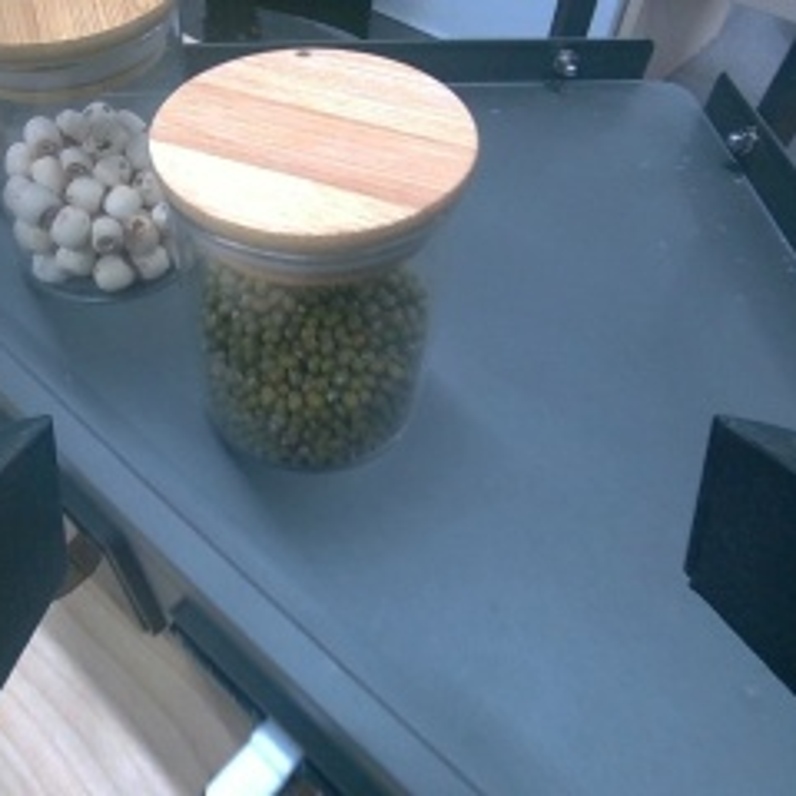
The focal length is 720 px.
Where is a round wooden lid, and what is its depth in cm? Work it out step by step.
Position in the image: (313, 140)
Edges: (154, 152), (475, 152)
Size in pixels = 475 - 154 = 321 px
Actual size ≈ 6.6 cm
Depth = focal length × actual size / size in pixels = 720 × 6.6 / 321 = 14.8 cm
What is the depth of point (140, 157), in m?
0.198
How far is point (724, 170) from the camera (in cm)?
27.6
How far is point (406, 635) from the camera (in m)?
0.172
